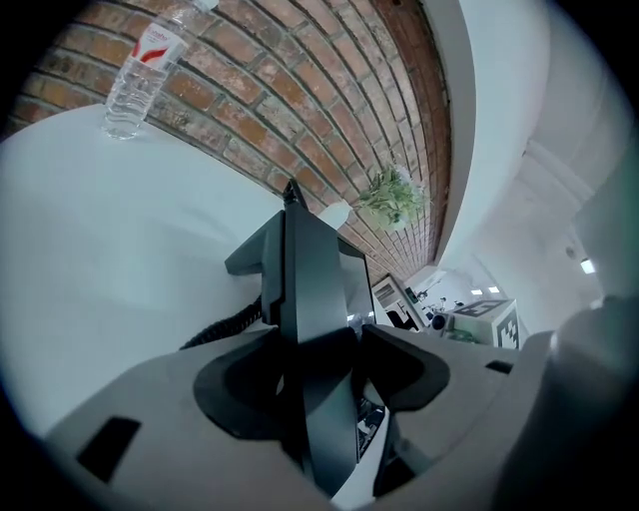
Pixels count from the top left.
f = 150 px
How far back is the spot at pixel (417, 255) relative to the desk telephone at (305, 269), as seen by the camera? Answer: By about 150.2 centimeters.
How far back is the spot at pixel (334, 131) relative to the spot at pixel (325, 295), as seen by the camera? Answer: By about 22.6 centimeters.
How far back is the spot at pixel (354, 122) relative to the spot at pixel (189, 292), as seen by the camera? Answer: By about 22.5 centimeters.
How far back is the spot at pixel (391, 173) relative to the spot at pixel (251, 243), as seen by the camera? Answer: By about 20.0 centimeters.
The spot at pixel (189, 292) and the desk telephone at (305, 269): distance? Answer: Roughly 9.9 centimeters in a straight line.
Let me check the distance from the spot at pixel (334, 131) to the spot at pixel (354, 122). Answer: ~6.5 centimeters
